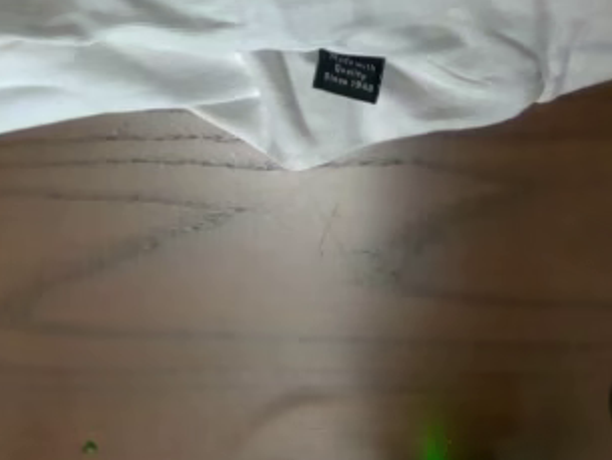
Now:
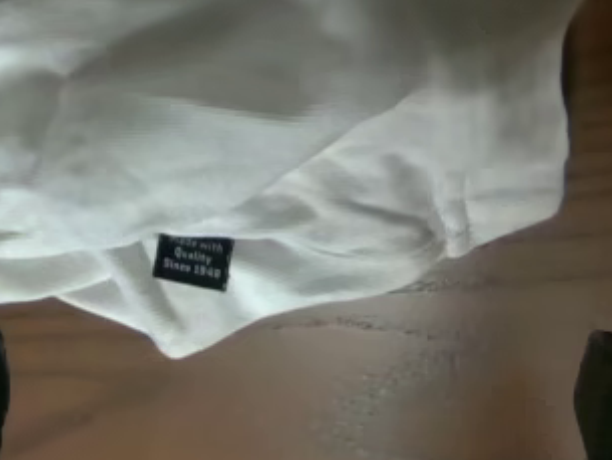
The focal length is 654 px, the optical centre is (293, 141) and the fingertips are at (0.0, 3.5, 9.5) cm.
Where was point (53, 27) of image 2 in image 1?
out of view
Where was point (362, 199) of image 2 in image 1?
[507, 33]
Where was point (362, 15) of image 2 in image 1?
out of view
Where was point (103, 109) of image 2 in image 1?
out of view
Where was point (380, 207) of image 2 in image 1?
[519, 42]
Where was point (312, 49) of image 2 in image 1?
out of view
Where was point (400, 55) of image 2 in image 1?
out of view
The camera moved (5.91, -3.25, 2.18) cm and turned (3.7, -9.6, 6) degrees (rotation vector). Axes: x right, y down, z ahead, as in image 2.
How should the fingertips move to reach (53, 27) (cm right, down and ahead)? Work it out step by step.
In image 1: out of view, so can't triangulate
Depth: about 11.1 cm
Right of the camera = (x - centre x) * depth / focal length = (53 - 293) * 11.1 / 654 = -4.1 cm
Down from the camera = (y - centre y) * depth / focal length = (27 - 141) * 11.1 / 654 = -1.9 cm
From the fingertips = (right, down, depth) - fingertips = (-4.1, -1.9, 11.1) - (0.0, 3.5, 9.5) = (-4.1, -5.4, 1.6) cm
Between the fingers? no
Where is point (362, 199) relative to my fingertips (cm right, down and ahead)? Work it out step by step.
In image 1: (507, 33)
Lens distortion: small
Corrected for the turn = (507, 33) rotated by (-3.7, 9.6, -6) degrees = (622, 41)
Disparity in x = 622 - 362 = 260 px
Pixels from centre = 622 - 293 = 329 px
Depth = (focal length * move right - pixels from centre * move ahead) / disparity = (654 * 5.91 - 329 * 2.18) / 260 = (3865.14 - 717.22) / 260 = 3147.92 / 260 = 12.1 cm
Right of the camera = (x - centre x) * depth / focal length = (362 - 293) * 12.1 / 654 = 1.3 cm
Down from the camera = (y - centre y) * depth / focal length = (199 - 141) * 12.1 / 654 = 1.1 cm
From the fingertips = (right, down, depth) - fingertips = (1.3, 1.1, 12.1) - (0.0, 3.5, 9.5) = (1.3, -2.4, 2.6) cm
Between the fingers? no
